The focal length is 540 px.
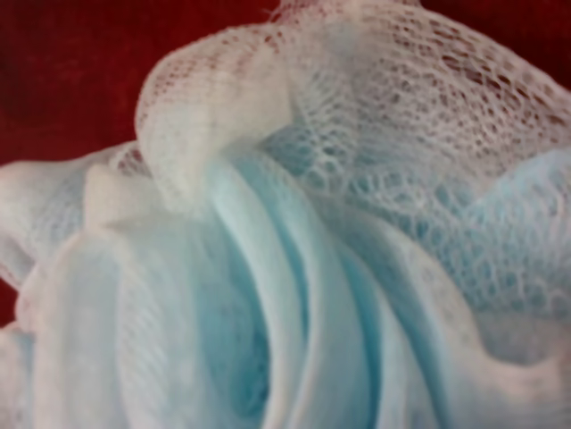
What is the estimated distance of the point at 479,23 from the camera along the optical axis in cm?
12.0

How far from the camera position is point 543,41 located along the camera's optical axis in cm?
12.0

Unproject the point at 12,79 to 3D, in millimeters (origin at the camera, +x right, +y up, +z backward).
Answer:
(-67, 33, -134)

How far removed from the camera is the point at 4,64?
0.133 metres

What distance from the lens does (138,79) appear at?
13.1cm

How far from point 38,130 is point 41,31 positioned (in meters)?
0.024

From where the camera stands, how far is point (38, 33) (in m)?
0.130

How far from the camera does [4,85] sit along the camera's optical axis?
0.135 m

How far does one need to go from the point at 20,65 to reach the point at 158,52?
35 mm

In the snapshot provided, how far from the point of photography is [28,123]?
5.41 inches

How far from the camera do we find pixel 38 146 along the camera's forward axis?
139mm

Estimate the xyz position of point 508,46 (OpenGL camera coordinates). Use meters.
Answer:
(0.049, 0.037, -0.121)

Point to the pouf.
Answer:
(286,268)

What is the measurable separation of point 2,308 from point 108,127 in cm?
6.4
